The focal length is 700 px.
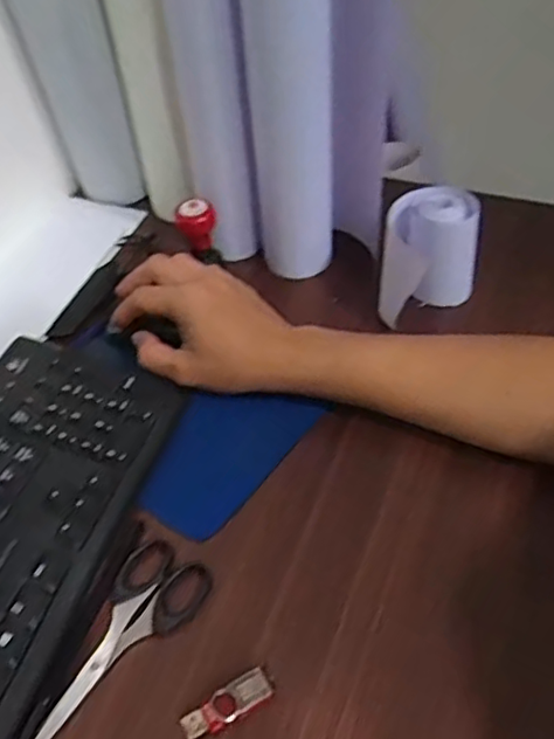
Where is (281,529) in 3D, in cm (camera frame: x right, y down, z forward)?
(0.3, 10.4, 45.0)

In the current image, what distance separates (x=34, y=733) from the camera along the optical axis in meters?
0.382

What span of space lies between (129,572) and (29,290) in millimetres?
411

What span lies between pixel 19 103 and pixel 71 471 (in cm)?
37.0

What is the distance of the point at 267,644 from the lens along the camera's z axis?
40.3cm

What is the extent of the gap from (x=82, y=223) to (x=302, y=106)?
289 mm

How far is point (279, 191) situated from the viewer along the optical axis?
1.966 feet

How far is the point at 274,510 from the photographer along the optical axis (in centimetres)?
46.3

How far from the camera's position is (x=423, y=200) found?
1.822ft

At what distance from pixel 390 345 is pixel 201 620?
22.4 cm

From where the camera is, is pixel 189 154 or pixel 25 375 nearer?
pixel 25 375

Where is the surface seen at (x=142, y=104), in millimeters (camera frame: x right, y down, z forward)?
(-119, -232, 623)

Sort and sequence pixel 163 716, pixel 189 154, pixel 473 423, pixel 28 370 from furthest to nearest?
1. pixel 189 154
2. pixel 28 370
3. pixel 473 423
4. pixel 163 716

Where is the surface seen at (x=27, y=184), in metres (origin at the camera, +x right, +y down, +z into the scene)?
(-0.245, -0.182, 0.694)

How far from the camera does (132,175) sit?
695 millimetres

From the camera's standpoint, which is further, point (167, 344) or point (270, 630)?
point (167, 344)

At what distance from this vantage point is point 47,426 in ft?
1.634

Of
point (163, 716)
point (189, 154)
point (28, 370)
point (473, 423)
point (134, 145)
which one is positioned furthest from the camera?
point (134, 145)

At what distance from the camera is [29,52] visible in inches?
24.16

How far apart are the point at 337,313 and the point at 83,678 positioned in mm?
366

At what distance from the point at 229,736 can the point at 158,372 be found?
26.1 centimetres

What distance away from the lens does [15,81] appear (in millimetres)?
636
